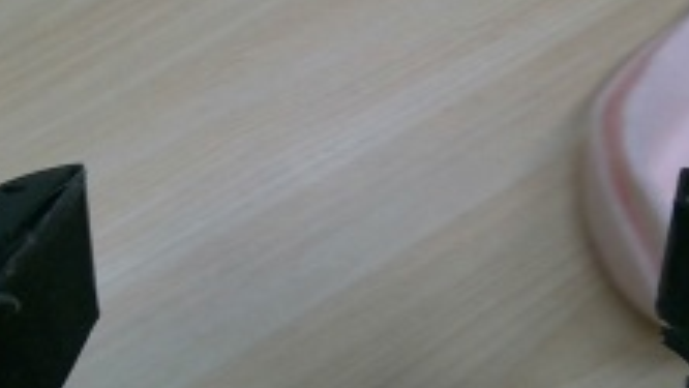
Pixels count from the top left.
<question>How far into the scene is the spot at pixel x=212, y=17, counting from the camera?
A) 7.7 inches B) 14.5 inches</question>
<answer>A)</answer>
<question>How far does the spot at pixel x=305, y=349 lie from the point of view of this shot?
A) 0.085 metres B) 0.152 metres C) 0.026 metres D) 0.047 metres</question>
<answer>B)</answer>
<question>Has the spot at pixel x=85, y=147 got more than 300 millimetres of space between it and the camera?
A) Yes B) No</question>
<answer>B)</answer>
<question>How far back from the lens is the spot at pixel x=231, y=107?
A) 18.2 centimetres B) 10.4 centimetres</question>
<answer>A)</answer>
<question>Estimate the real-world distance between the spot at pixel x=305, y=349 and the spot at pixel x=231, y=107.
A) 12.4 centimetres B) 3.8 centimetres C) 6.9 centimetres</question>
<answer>C)</answer>
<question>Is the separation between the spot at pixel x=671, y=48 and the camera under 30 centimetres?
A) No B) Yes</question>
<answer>B)</answer>
